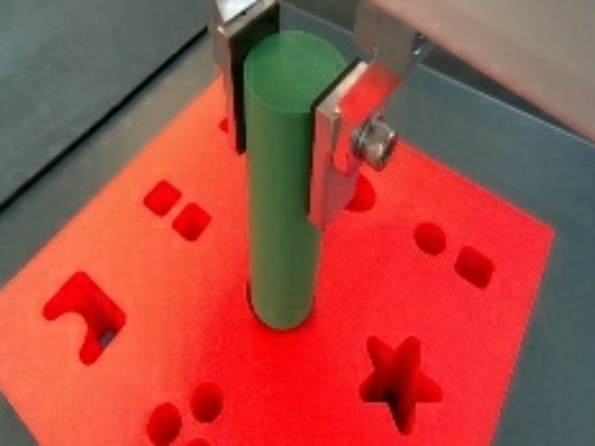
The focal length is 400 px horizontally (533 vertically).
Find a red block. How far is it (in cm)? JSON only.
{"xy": [201, 437], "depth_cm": 17.2}
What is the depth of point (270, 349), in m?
0.190
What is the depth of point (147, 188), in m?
0.243
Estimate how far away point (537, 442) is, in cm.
21.6
